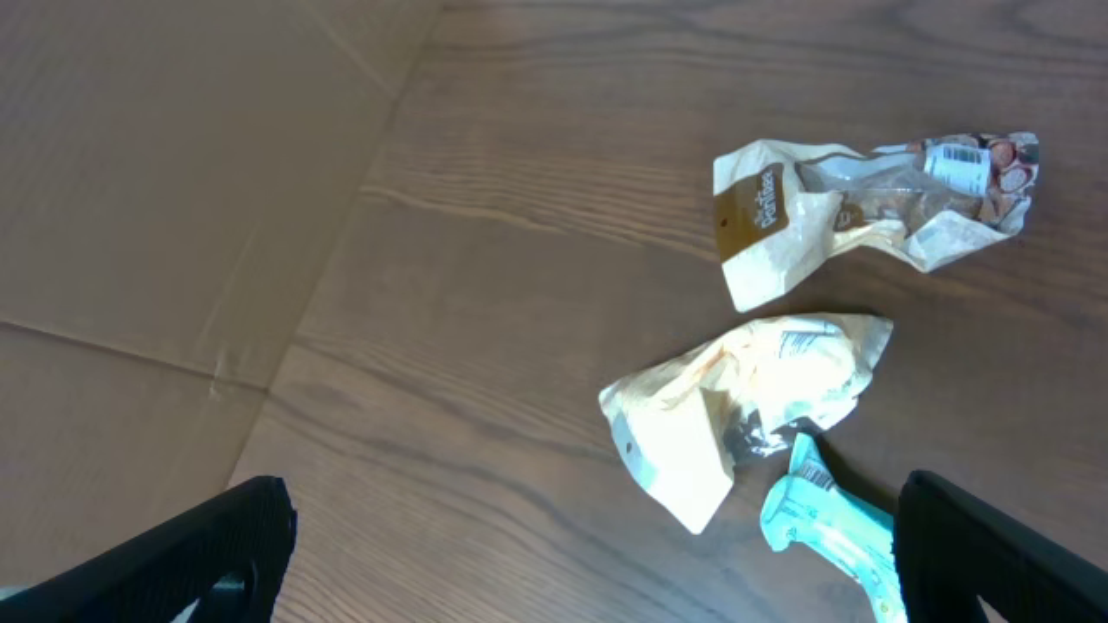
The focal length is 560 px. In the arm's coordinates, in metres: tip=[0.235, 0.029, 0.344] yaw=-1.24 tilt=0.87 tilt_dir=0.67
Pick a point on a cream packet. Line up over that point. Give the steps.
Cream packet: pixel (925, 199)
Going straight down, the gripper lands at: (737, 517)
Error right in the image ≈ 0.148 m
Error up in the image ≈ 0.202 m
Image right, in the arm's axes = (cos(yaw), sin(yaw)) = (cos(-1.24), sin(-1.24)) = (0.325, -0.946)
Image up, in the arm's axes = (-sin(yaw), cos(yaw)) = (0.946, 0.325)
Move = error right × image right + error up × image up = 0.148 × (0.325, -0.946) + 0.202 × (0.946, 0.325) = (0.239, -0.074) m
New position = tip + move = (0.235, 0.029) + (0.239, -0.074) = (0.474, -0.045) m
Length of the move = √(0.239² + (-0.074)²) = 0.250 m
Already lined up (within 0.02 m)? 0.250 ≥ 0.02, so no
